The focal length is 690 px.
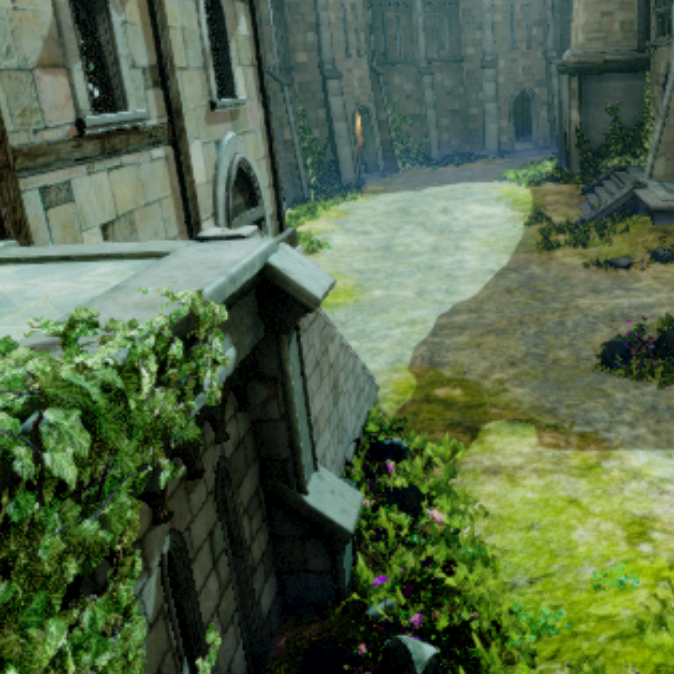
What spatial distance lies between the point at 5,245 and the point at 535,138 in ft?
127

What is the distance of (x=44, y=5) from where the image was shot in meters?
7.81

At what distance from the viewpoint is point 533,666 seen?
19.3 ft

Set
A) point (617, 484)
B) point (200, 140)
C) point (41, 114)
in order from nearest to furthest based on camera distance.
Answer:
point (41, 114) < point (617, 484) < point (200, 140)

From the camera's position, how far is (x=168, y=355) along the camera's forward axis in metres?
4.39

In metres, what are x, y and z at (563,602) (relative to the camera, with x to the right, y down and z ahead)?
(2.18, 2.49, 6.48)

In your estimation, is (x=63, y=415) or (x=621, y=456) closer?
(x=63, y=415)

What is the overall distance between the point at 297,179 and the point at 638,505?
80.5 feet

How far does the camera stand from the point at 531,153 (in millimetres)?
40665

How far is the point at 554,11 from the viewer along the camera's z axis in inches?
1538

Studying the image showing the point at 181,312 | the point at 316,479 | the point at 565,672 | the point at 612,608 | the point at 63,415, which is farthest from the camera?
the point at 316,479

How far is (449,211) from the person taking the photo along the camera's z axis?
78.7 feet

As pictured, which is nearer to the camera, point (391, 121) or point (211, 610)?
point (211, 610)

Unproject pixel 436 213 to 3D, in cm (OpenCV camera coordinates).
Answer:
(365, -446, 2395)

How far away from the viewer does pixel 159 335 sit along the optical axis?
426cm

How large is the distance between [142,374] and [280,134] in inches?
1060

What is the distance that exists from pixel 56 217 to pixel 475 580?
5956 mm

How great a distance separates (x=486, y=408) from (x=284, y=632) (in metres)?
4.78

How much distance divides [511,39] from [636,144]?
16.5 m

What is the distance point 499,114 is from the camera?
3929 centimetres

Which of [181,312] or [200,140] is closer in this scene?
[181,312]

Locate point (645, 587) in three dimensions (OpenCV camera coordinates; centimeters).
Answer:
(290, 232, 627)

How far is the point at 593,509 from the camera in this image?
26.5 feet
